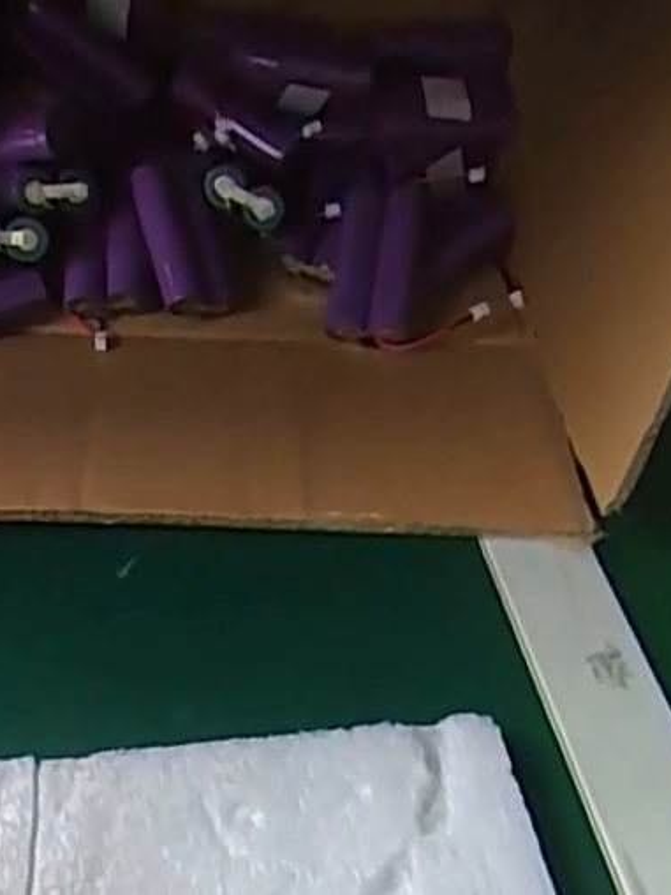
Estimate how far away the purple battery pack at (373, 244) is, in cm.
45.9
